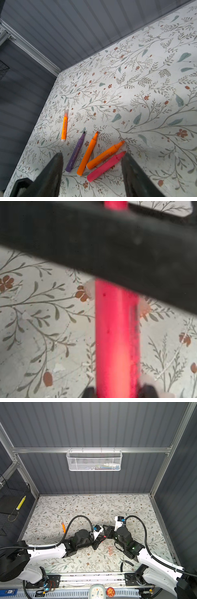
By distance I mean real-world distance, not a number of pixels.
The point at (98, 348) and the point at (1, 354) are 171 millimetres apart.
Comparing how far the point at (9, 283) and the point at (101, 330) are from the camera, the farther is the point at (9, 283).
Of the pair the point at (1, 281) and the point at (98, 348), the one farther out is the point at (1, 281).
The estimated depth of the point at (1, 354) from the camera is 241 millimetres.
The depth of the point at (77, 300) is 271 millimetres.
